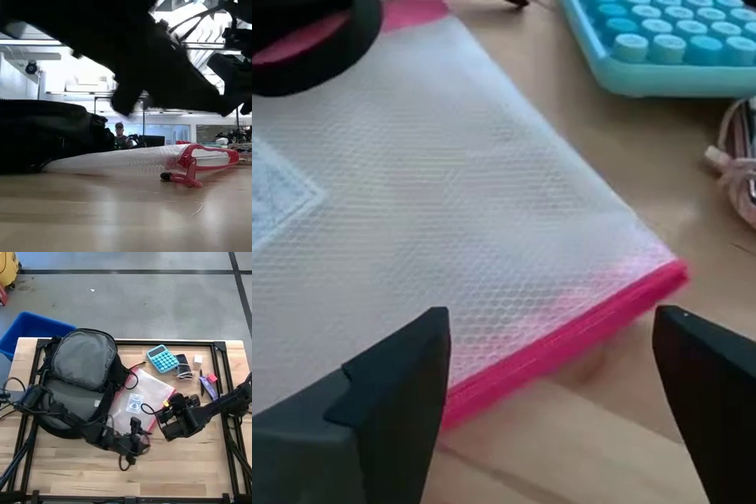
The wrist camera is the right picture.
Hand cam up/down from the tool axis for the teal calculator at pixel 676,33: up
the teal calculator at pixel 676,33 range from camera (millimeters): 255
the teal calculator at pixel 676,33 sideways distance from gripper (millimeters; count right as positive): 76
